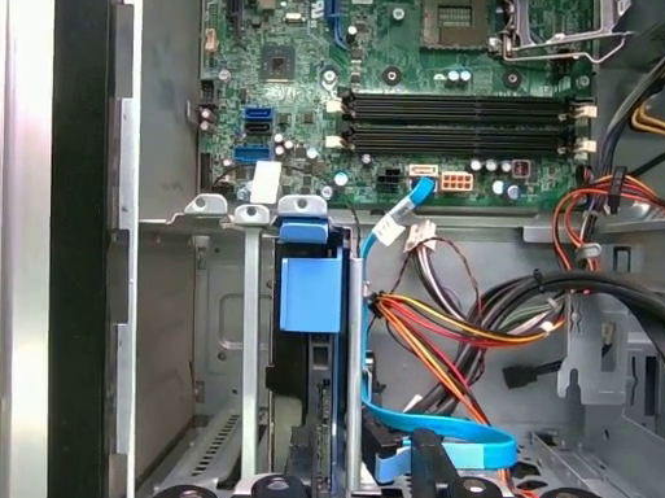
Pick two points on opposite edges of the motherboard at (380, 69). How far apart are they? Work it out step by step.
True size ≈ 24.3 cm
Endpoints: (202, 66), (592, 74)
Size in pixels = √((592 - 202)² + (74 - 66)²) = 390 px
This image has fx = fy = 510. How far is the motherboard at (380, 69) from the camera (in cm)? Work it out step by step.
Distance from the camera = focal length · true size / size in pixels = 510 · 24.3 / 390 = 31.8 cm
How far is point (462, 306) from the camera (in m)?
0.33
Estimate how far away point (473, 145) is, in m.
0.31
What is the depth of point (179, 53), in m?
0.28
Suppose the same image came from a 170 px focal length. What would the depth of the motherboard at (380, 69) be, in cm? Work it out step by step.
Distance from the camera = focal length · true size / size in pixels = 170 · 24.3 / 390 = 10.6 cm
